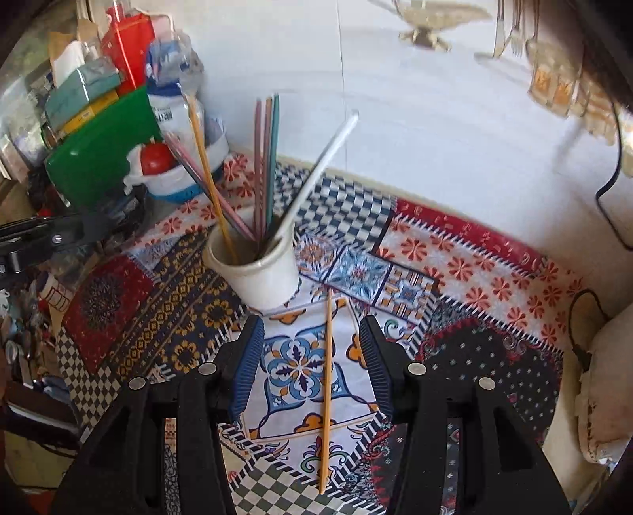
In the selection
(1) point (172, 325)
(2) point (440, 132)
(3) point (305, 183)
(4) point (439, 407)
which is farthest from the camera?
(1) point (172, 325)

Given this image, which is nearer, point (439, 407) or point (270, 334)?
point (439, 407)

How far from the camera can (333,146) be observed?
174 mm

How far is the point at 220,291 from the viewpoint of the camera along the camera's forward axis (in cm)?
30.9

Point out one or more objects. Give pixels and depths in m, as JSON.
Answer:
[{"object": "white cup", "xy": [257, 273], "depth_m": 0.218}, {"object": "orange chopstick", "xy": [326, 392], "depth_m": 0.225}, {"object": "patterned cloth", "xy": [454, 273], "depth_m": 0.287}]

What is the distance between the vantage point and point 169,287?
1.053ft

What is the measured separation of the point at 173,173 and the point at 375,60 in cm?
32.7

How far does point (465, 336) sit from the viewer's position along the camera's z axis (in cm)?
23.8

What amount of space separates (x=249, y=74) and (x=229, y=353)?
0.393 metres

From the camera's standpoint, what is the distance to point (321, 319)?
10.73 inches

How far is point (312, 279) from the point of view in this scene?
0.307 meters

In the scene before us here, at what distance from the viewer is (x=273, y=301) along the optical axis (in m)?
0.276

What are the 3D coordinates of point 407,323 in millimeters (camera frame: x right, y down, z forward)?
(112, 71, 257)

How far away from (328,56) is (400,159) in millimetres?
165

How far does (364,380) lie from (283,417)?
0.308 feet

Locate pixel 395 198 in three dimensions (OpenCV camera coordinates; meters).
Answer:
(0.120, -0.088, 0.319)

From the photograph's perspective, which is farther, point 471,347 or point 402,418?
point 471,347

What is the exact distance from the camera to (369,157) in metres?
0.315
